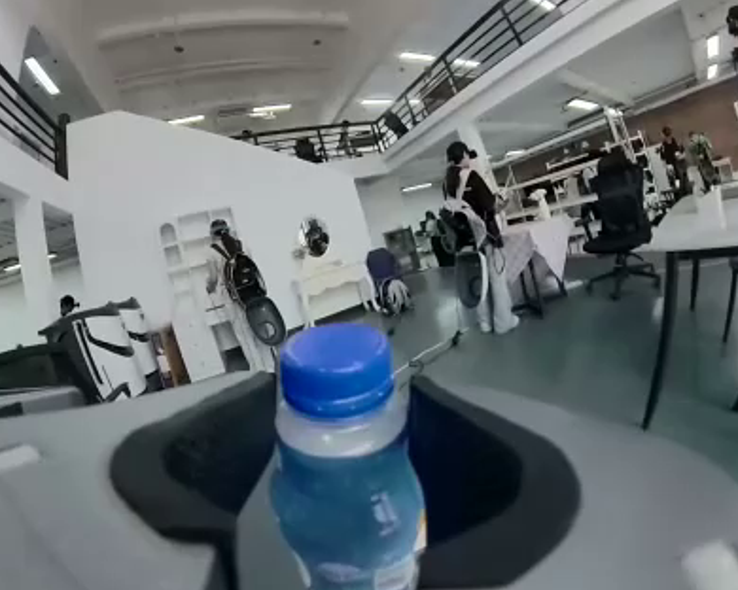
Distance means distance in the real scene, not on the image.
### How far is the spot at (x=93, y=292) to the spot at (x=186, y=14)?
approx. 543.2 cm

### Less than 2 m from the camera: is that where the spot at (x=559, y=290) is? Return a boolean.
false

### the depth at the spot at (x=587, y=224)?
approx. 230.0 cm

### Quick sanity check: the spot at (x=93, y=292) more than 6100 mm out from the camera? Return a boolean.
false

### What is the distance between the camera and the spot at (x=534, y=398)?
approx. 143.9 cm

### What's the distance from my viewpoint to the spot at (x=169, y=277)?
approx. 300.5 cm

